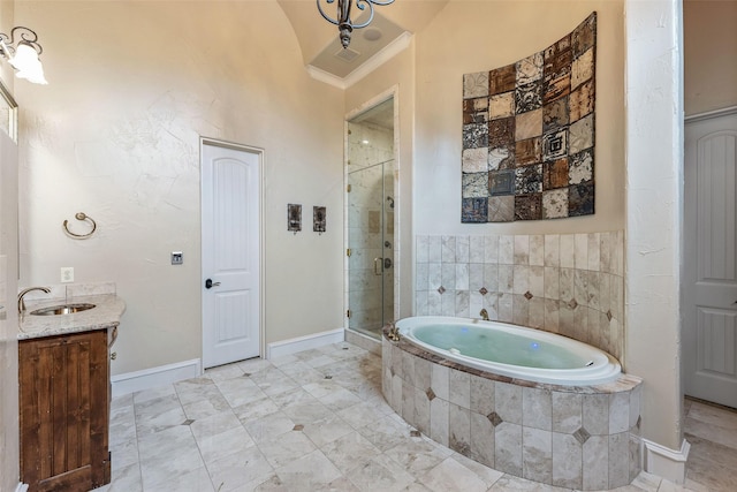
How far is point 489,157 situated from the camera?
291 centimetres

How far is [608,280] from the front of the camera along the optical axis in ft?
6.86

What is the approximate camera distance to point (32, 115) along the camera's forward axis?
2.27 m

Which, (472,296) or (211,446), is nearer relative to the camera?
(211,446)

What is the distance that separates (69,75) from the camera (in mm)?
2398

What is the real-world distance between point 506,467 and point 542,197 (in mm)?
1959

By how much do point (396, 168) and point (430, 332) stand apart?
5.71 ft

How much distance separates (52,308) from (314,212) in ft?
7.76

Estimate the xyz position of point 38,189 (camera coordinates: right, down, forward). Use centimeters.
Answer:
(-243, -42, 229)

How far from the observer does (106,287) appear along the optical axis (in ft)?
8.34

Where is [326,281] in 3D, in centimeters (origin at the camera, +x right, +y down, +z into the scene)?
(-52, 44, 387)

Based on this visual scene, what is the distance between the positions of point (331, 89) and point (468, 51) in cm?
169

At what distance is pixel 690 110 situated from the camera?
2.48 meters

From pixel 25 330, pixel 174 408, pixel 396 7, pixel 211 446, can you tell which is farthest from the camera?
pixel 396 7

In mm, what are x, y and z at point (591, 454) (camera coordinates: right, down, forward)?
(1152, 1078, 1612)

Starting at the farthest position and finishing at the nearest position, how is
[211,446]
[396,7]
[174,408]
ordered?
[396,7] → [174,408] → [211,446]

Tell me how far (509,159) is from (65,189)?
3.63 m

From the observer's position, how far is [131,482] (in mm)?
1665

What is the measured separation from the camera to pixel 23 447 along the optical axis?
4.76ft

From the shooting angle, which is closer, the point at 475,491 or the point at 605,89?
the point at 475,491

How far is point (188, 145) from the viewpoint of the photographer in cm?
289

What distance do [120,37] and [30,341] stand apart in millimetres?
2494

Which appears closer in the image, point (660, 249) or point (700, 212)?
point (660, 249)
